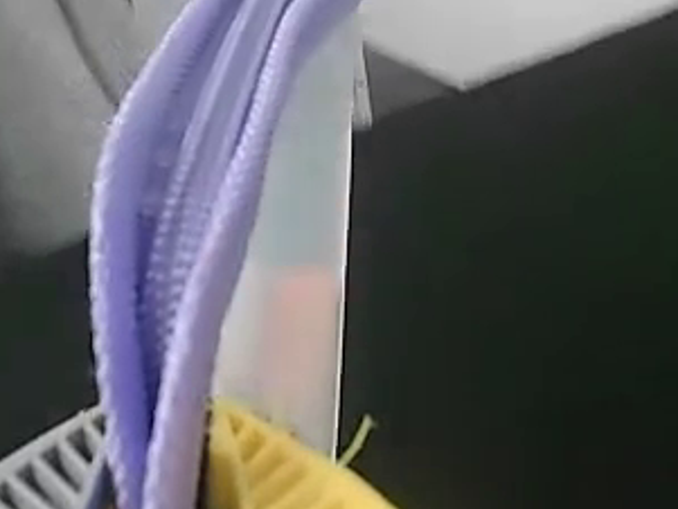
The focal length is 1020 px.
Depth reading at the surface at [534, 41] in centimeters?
The surface at [534, 41] sits about 164.9 cm away.
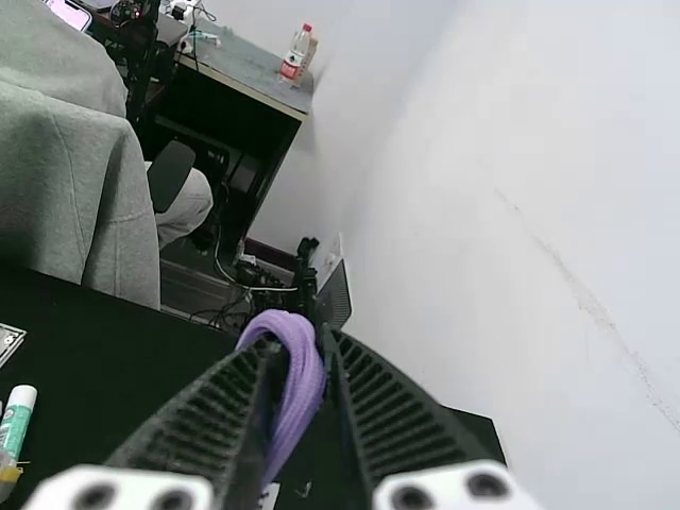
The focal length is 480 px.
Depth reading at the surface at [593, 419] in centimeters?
The surface at [593, 419] sits about 62.2 cm away.
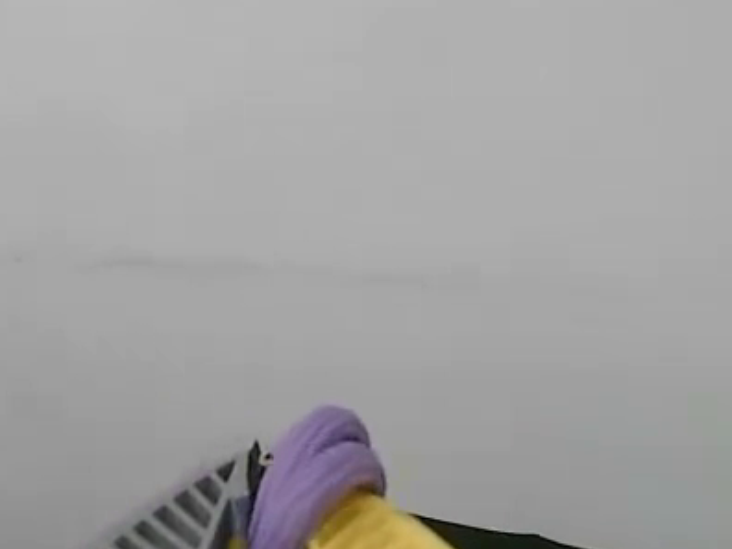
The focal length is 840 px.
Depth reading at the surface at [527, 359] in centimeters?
The surface at [527, 359] sits about 46.8 cm away.
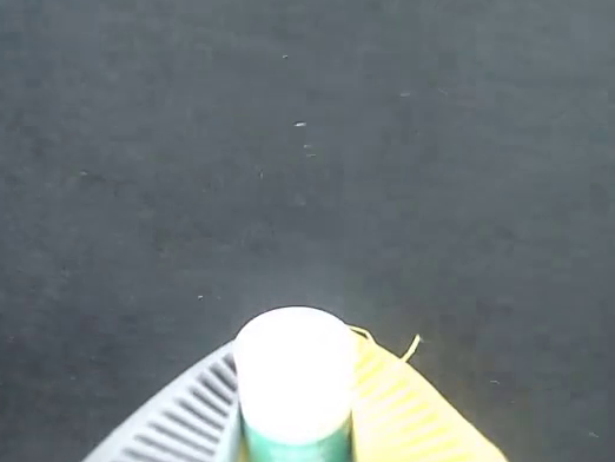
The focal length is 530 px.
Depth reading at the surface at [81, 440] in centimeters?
The surface at [81, 440] sits about 21.3 cm away.
